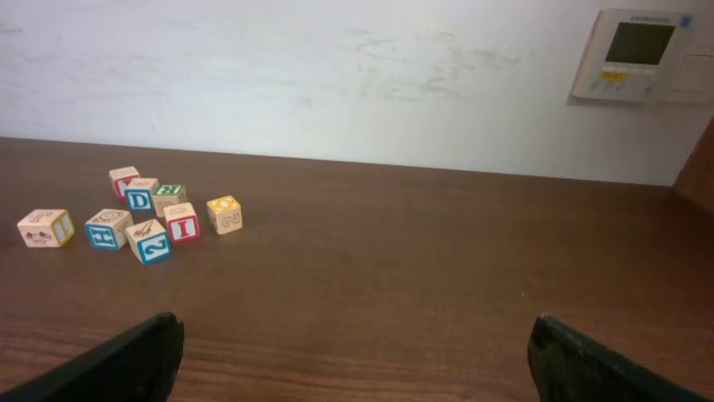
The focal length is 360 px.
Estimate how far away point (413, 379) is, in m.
0.270
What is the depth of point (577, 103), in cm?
56.9
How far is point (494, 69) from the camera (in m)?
0.552
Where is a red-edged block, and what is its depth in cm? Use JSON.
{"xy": [182, 219], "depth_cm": 39.0}
